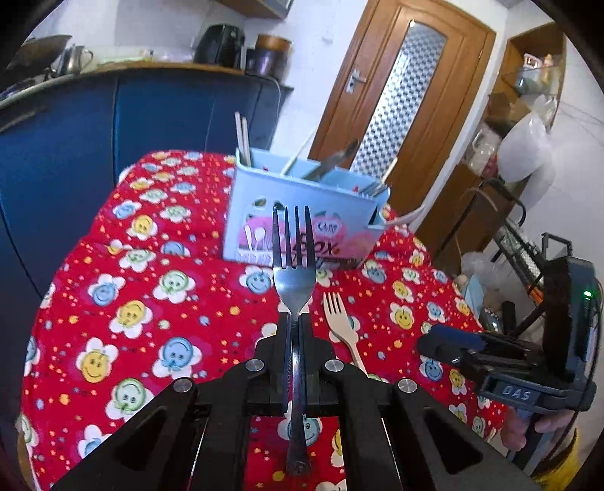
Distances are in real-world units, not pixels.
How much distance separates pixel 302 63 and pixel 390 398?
1739mm

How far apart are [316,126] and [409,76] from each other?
0.744 meters

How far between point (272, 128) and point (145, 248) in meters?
1.488

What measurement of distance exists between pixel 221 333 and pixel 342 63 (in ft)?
5.362

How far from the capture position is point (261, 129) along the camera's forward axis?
50.96 inches

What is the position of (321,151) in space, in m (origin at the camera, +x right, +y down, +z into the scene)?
(0.172, -0.742, 1.493)

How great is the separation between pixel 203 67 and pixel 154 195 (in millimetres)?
635

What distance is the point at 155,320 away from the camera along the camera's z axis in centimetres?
17.0

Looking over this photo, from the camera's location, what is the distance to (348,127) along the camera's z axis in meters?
1.342

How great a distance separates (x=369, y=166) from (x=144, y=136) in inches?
53.63

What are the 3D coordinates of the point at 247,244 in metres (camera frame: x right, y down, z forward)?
(-0.051, -0.015, 0.238)

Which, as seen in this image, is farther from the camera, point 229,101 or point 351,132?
point 351,132

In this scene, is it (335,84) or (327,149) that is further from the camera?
(327,149)

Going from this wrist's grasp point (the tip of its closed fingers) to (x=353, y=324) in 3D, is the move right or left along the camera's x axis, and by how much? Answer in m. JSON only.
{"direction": "right", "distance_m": 0.060}

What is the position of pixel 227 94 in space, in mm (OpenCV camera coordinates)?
(-303, -712, 796)

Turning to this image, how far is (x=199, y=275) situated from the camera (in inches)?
8.71

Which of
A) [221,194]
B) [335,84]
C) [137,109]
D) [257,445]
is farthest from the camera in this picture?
[335,84]

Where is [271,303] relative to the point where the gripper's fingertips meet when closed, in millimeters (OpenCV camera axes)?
(-25, 9, 95)

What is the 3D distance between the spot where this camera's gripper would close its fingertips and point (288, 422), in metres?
0.089

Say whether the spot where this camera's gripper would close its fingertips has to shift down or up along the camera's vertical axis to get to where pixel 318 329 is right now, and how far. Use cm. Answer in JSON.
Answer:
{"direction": "down", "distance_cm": 3.4}

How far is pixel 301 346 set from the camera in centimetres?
9.4

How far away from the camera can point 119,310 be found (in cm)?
16.0

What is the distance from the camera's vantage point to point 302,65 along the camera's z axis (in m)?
1.161

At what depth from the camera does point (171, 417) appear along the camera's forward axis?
0.049 meters

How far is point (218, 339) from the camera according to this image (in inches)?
7.07

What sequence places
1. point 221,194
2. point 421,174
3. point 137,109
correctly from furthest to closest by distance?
point 421,174 > point 137,109 > point 221,194
